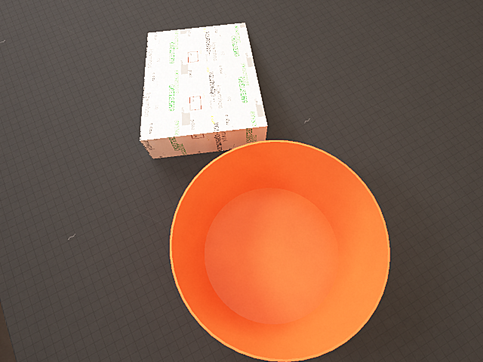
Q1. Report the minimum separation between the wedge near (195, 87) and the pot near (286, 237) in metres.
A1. 0.037

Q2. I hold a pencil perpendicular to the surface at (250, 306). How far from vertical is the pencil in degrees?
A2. 0

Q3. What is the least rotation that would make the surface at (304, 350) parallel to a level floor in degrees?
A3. 82

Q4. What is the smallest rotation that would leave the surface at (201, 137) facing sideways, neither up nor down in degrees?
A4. 1

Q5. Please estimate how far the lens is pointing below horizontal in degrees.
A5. 71

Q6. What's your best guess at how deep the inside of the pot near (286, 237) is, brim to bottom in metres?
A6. 0.077

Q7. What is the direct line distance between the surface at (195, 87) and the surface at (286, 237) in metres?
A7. 0.183

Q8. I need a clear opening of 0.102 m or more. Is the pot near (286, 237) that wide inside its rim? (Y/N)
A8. Y

